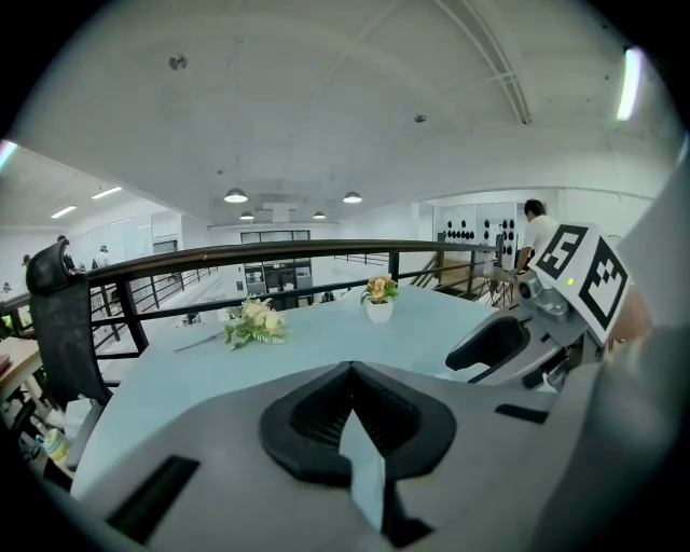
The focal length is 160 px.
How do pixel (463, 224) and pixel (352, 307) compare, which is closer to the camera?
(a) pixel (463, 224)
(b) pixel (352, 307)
b
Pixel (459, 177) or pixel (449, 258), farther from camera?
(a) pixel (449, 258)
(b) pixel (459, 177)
a
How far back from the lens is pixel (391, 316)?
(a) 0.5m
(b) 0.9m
a
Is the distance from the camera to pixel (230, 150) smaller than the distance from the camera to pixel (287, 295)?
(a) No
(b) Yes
a
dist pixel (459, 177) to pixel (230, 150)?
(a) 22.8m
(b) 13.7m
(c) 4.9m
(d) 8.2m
c
